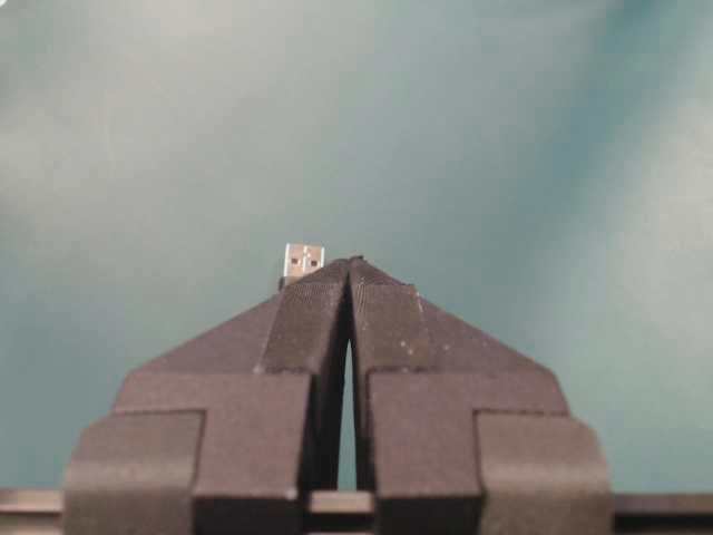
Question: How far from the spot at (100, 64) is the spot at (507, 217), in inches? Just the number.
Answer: 5.9

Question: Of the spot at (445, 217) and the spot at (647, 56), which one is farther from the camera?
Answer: spot at (647, 56)

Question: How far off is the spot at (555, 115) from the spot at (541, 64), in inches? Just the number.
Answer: 1.1

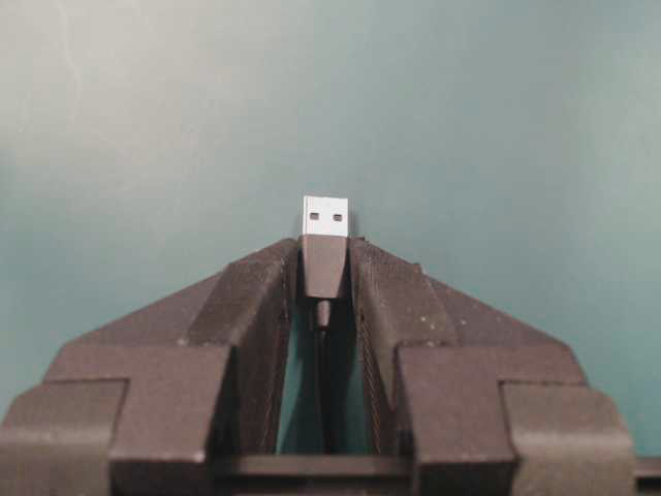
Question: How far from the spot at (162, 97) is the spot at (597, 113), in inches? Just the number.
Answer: 4.4

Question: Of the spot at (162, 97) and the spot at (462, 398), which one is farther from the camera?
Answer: spot at (162, 97)

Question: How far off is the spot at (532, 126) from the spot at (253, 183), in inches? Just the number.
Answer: 2.8

